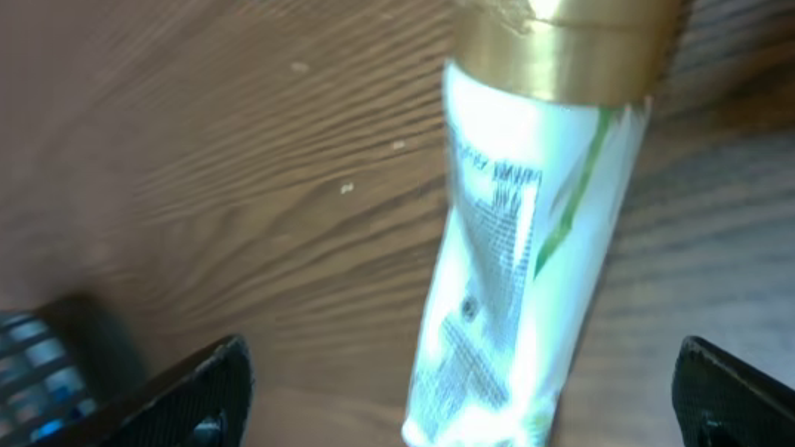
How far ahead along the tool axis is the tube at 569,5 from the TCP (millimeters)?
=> 28 mm
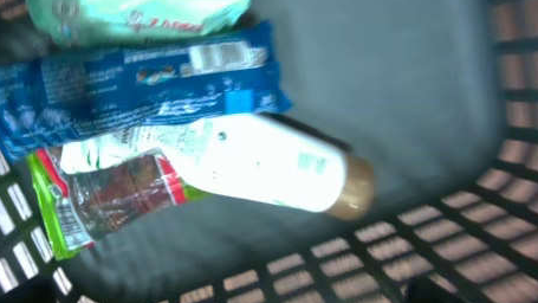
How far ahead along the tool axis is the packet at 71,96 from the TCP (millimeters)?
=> 142 mm
